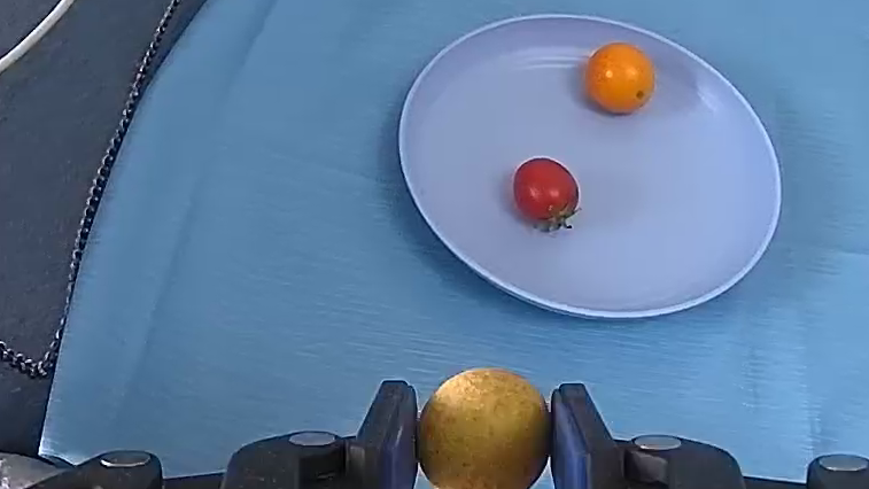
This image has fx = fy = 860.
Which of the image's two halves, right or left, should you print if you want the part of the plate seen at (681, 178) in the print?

right

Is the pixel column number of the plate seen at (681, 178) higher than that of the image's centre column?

yes

